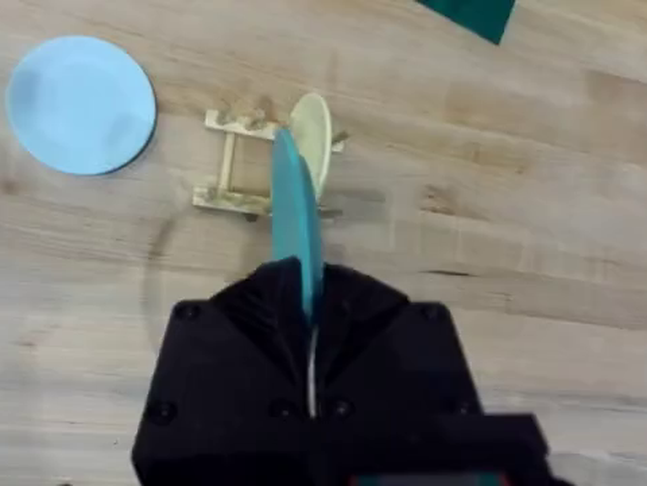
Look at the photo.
Am I right that the plate located at (81,110) is wider than 20 centimetres?
nope
Give me the range from the camera to the plate located at (81,110). A rough figure will do. Write numbers in words.
forty-one centimetres
